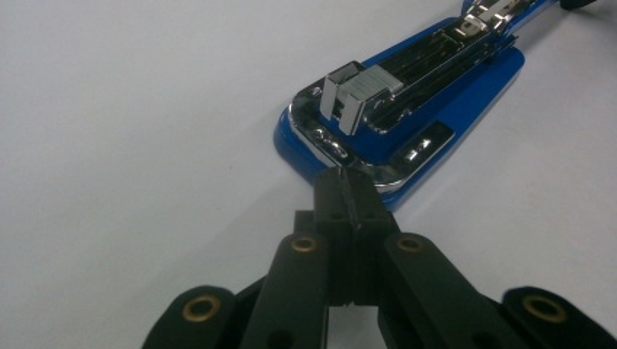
1. How far away from the viewer does the surface at x=453, y=151 sit?
Roughly 5.3 in.
2. Say which is nearer to the lens: the surface at x=86, y=197 or the surface at x=572, y=172.
The surface at x=86, y=197.
3. Give me the range from the camera to the surface at x=109, y=191.
Approximately 4.3 in.
4. Need depth of the surface at x=345, y=111 from the camera.
It's roughly 3.7 in from the lens.
